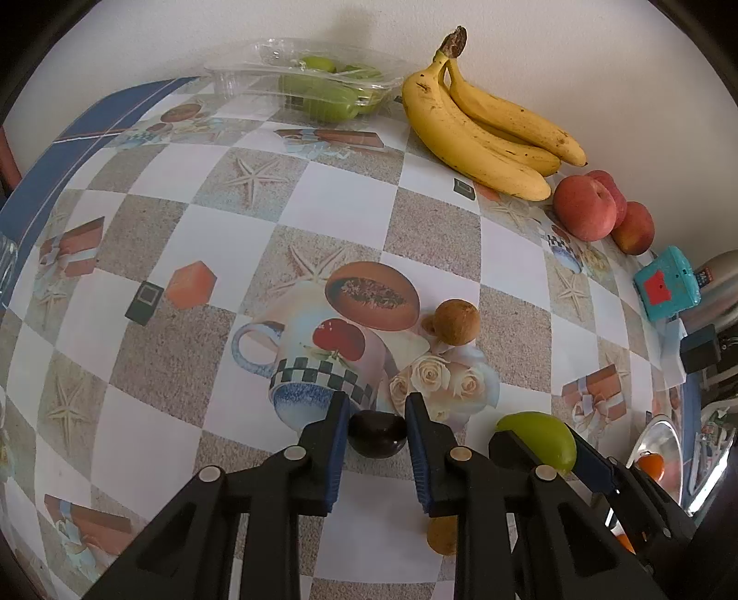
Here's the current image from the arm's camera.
Query: Distance from camera to the small brown fruit near (457, 322): does it exceed 0.3 meters?
Result: No
Query: Camera-to-dark plum near (377, 434) range?
Result: 0.111 meters
Query: Looking at this photo, is the spot at pixel (479, 131) farther from the camera than the spot at pixel (311, 472)?
Result: Yes
Query: Is the spot at pixel (369, 95) out past 0.07 meters from the camera?
Result: Yes
Query: Tell me the distance from the viewpoint to the spot at pixel (394, 517).
Result: 0.117 meters
